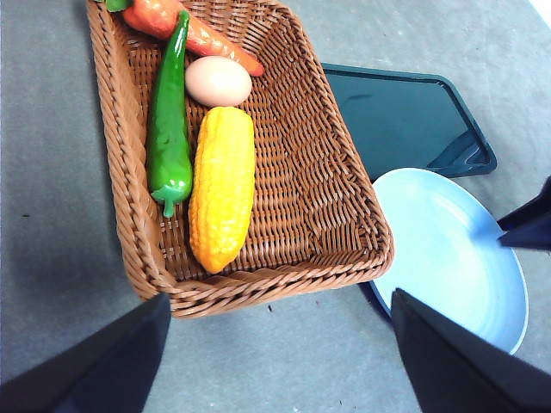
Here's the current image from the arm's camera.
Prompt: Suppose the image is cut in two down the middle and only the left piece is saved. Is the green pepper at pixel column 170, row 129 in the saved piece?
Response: yes

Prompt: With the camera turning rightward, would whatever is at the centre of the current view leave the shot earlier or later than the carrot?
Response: later

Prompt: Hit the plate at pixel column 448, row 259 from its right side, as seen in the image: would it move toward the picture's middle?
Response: yes

